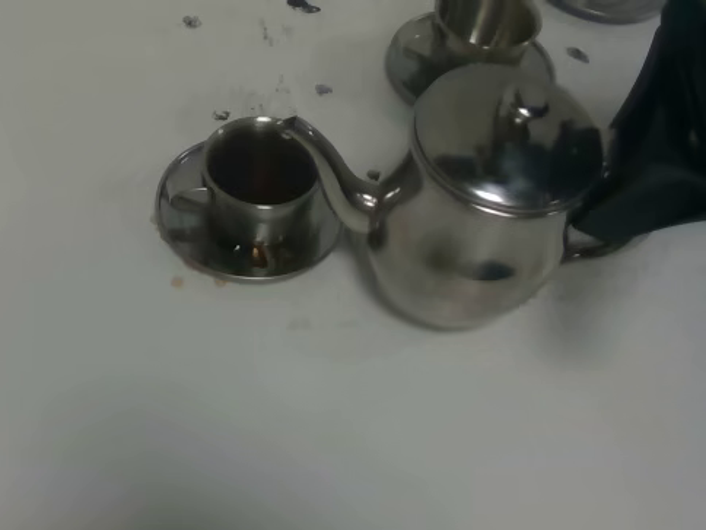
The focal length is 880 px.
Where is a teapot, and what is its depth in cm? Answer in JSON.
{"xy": [458, 232], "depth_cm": 34.9}
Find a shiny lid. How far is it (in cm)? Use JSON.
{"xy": [506, 139], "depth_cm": 33.5}
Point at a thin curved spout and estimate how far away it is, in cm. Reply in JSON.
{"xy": [353, 197], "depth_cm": 39.5}
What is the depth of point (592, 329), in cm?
42.5
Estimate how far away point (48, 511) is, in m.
0.36
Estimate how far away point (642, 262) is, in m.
0.45
